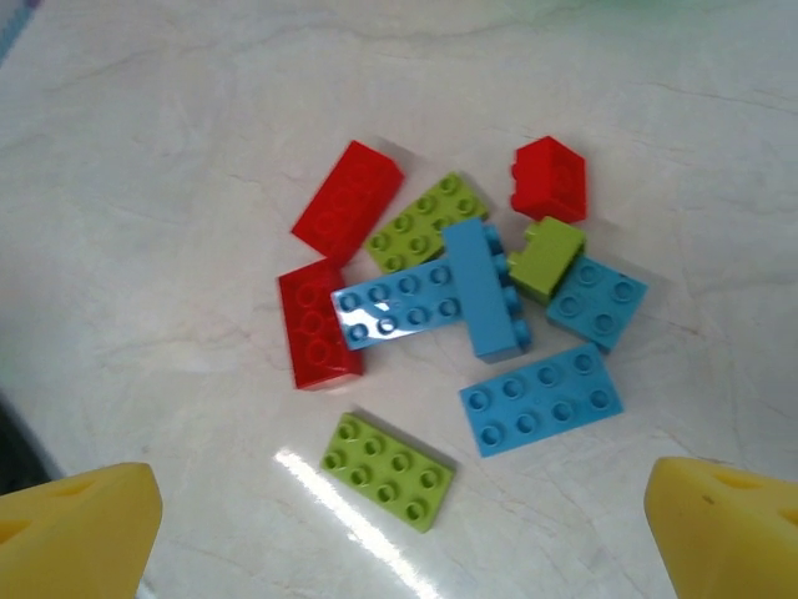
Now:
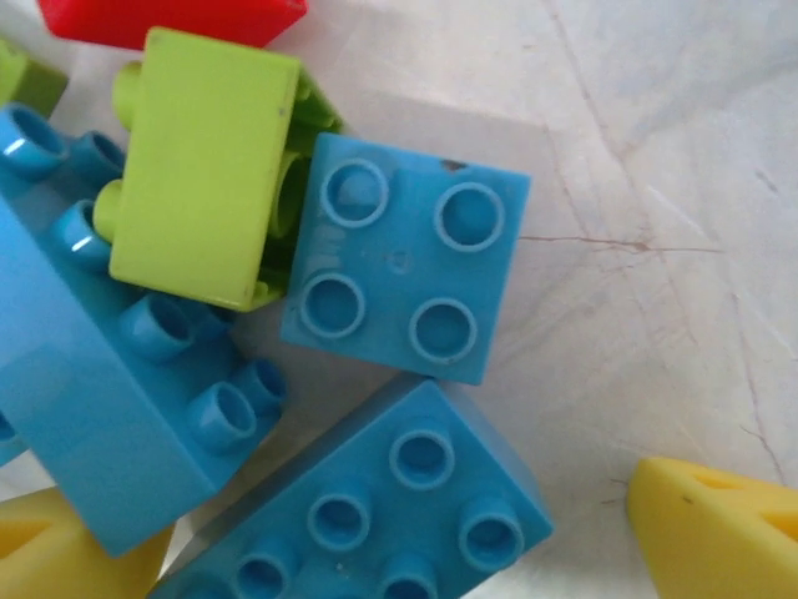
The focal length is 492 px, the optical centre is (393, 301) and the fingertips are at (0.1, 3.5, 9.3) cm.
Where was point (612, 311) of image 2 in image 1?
[676, 354]
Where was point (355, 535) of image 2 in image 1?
[551, 382]
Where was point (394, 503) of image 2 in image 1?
[569, 375]
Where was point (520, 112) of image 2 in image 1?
[656, 270]
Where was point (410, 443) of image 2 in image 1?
[581, 356]
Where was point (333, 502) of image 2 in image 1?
[546, 368]
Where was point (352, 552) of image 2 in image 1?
[547, 389]
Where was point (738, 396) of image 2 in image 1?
[726, 407]
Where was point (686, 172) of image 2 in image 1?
[720, 309]
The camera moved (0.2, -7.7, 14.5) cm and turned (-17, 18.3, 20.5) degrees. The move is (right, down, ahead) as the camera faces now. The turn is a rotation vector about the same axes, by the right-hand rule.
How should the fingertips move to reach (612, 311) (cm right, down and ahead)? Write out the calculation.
Match in image 1: (676, 354)
Lens distortion: small
With the camera's turn undone = (676, 354) rotated by (17, -18.3, -20.5) degrees = (478, 142)
Disparity in y = 142 - 311 = -169 px
Pixels from centre = 142 - 301 = -159 px
Depth = (focal length × move down - pixels from centre × move ahead) / disparity = (492 × (-7.7) - (-159) × 14.5) / (-169) = (-3788.4 - (-2305.5)) / (-169) = -1482.9 / (-169) = 8.8 cm
Right of the camera = (x - centre x) × depth / focal length = (612 - 393) × 8.8 / 492 = 3.9 cm
Down from the camera = (y - centre y) × depth / focal length = (311 - 301) × 8.8 / 492 = 0.2 cm
Offset = (right, down, depth) - fingertips = (3.9, 0.2, 8.8) - (0.1, 3.5, 9.3) = (3.8, -3.3, -0.5) cm
Would closing now pinch that exact spot? no
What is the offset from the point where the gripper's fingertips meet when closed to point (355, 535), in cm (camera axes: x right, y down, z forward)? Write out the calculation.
Match in image 1: (551, 382)
Lens distortion: small
With the camera's turn undone = (551, 382) rotated by (17, -18.3, -20.5) degrees = (383, 206)
Disparity in y = 206 - 535 = -329 px
Pixels from centre = 206 - 301 = -95 px
Depth = (focal length × move down - pixels from centre × move ahead) / disparity = (492 × (-7.7) - (-95) × 14.5) / (-329) = (-3788.4 - (-1377.5)) / (-329) = -2410.9 / (-329) = 7.3 cm
Right of the camera = (x - centre x) × depth / focal length = (355 - 393) × 7.3 / 492 = -0.6 cm
Down from the camera = (y - centre y) × depth / focal length = (535 - 301) × 7.3 / 492 = 3.5 cm
Offset = (right, down, depth) - fingertips = (-0.6, 3.5, 7.3) - (0.1, 3.5, 9.3) = (-0.7, 0.0, -2.0) cm
Would closing now pinch that exact spot? yes
